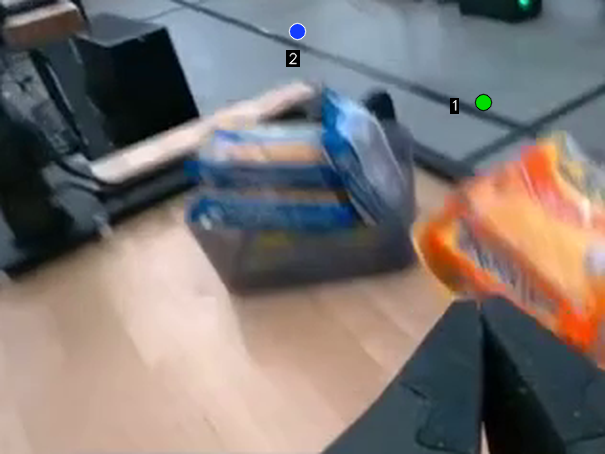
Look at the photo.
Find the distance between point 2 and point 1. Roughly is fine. 1.6 metres.
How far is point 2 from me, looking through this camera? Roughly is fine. 3.7 metres.
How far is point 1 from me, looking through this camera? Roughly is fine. 2.5 metres.
